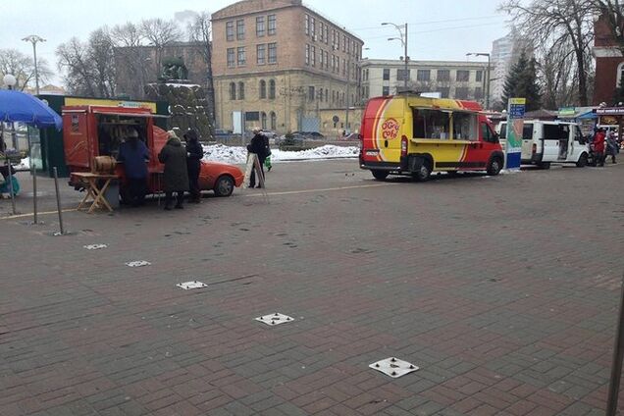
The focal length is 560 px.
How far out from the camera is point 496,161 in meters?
20.7

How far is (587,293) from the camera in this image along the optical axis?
5.79 meters

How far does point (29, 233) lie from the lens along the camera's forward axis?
9000 mm

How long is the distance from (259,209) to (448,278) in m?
6.13

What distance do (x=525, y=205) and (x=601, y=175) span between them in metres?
11.1

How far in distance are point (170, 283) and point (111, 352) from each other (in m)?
1.92

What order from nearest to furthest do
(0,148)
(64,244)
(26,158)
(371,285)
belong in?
(371,285), (64,244), (0,148), (26,158)

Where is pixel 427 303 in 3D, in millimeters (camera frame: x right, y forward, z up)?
(1120, 5441, -929)

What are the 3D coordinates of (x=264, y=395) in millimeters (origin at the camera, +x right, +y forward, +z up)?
(-301, 3541, -1188)

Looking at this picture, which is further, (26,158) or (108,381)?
(26,158)

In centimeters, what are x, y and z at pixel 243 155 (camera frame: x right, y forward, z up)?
(-356, 2922, 274)

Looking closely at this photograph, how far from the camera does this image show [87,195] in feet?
37.8

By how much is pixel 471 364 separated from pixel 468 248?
4.12 meters

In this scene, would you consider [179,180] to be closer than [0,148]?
Yes

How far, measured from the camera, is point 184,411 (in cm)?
334

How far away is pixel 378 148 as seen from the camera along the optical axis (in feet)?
58.8

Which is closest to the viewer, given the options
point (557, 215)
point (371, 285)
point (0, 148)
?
point (371, 285)

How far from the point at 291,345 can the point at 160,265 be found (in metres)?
3.07

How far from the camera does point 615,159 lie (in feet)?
106

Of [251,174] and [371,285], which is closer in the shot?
[371,285]

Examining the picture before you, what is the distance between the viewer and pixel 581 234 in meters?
9.03

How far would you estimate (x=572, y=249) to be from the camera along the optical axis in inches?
312

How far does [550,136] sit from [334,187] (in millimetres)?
12870
